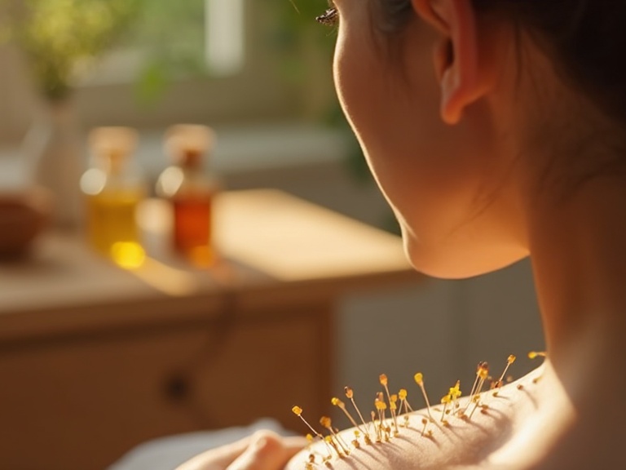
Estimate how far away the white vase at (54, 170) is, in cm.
221.3
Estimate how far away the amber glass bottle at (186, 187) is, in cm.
204.3
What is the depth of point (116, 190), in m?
2.07
